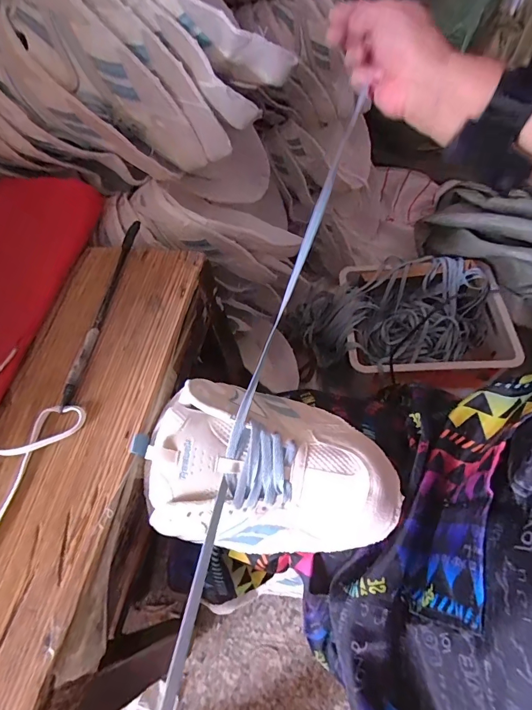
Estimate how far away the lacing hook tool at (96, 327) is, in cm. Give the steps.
Edge pixels: (139, 221), (62, 408)
True size across the line of sight ≈ 20.7 cm
Size in the image = √((139 - 62)² + (408 - 221)²) = 202 px
Focal length ≈ 390 px
Depth = focal length × true size / size in the image = 390 × 20.7 / 202 = 40.0 cm
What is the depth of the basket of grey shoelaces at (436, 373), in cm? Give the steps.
Edge pixels: (346, 341), (522, 342)
True size across the line of sight ≈ 35.0 cm
Size in the image = √((522 - 346)² + (342 - 341)²) = 176 px
Depth = focal length × true size / size in the image = 390 × 35.0 / 176 = 77.6 cm
